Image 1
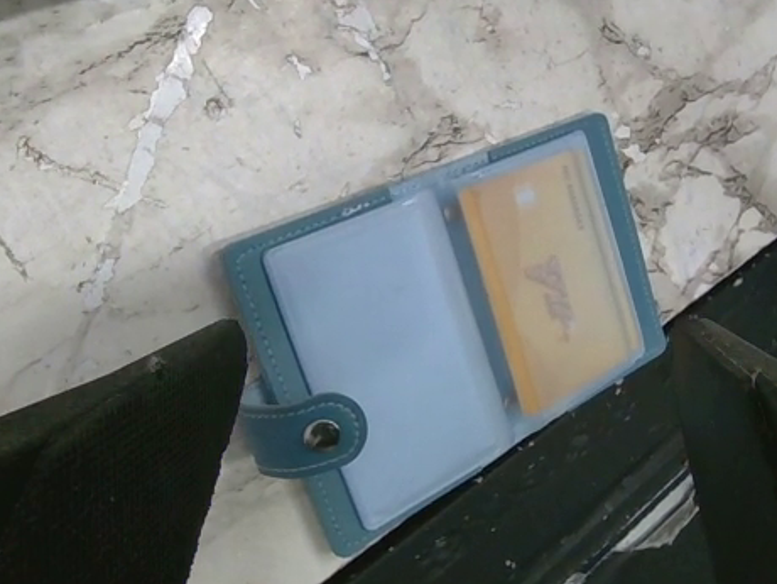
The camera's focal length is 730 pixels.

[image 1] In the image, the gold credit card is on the right.
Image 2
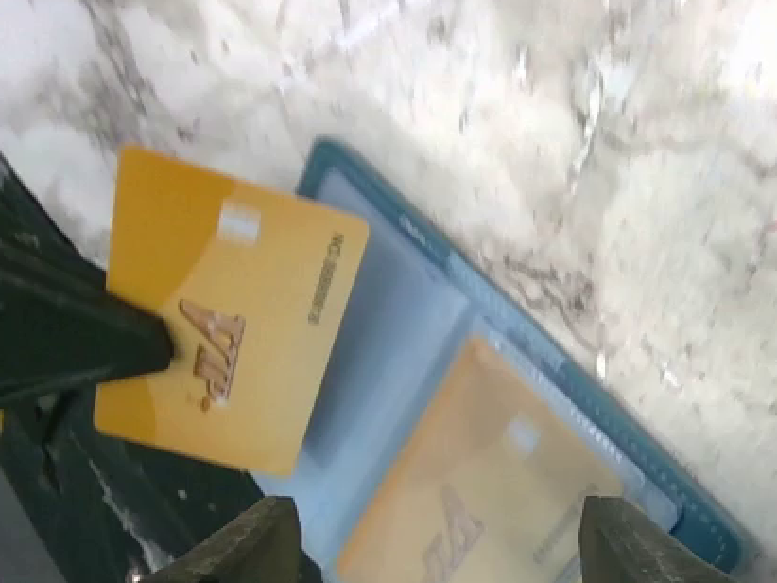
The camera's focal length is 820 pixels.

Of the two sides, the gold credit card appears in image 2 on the left.
